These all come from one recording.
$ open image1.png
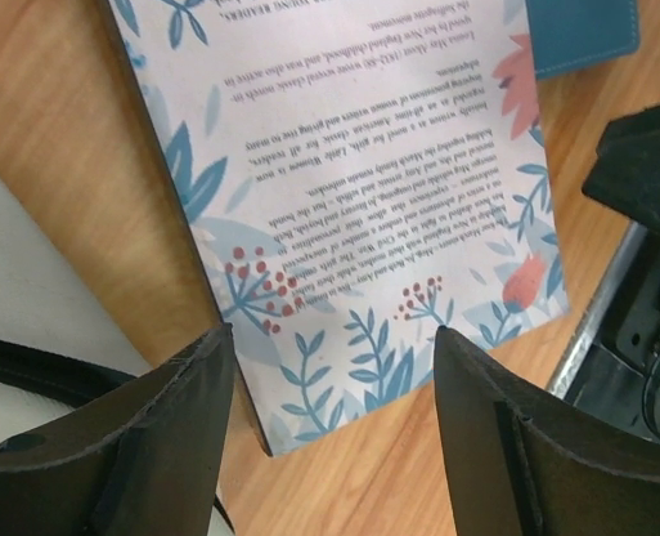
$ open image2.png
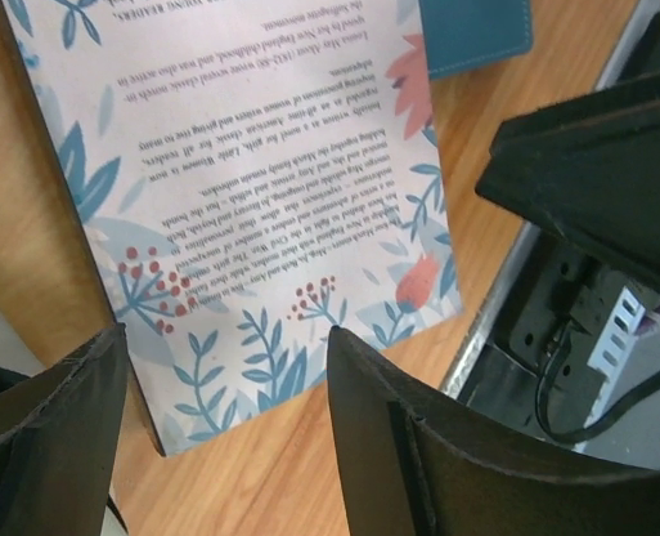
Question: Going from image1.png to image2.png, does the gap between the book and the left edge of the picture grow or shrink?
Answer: shrink

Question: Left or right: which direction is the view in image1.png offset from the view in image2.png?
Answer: left

